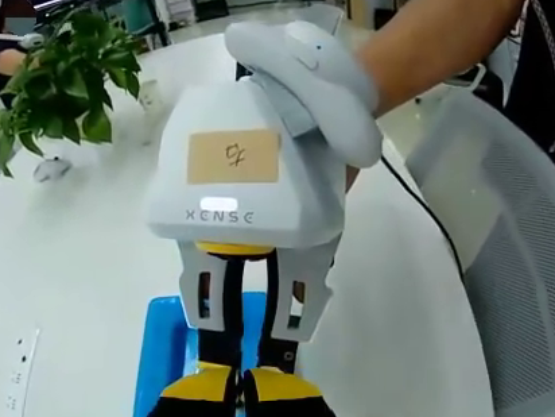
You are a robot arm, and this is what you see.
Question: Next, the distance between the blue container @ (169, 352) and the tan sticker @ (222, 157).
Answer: 257 millimetres

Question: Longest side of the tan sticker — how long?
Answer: 25 millimetres

